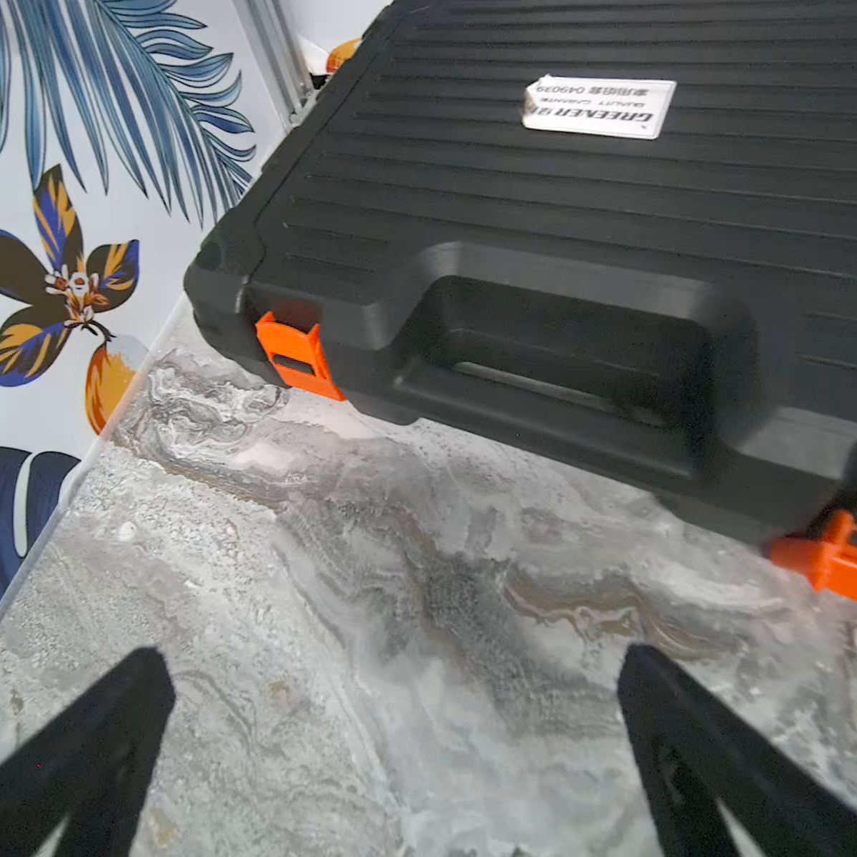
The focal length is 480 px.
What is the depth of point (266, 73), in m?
0.460
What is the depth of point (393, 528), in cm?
22.7
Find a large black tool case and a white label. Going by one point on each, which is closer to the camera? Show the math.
Large black tool case: pixel (770, 311), depth ≈ 15.3 cm
White label: pixel (580, 105), depth ≈ 22.7 cm
Depths: 15.3 < 22.7
Answer: large black tool case
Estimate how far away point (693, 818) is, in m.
0.078
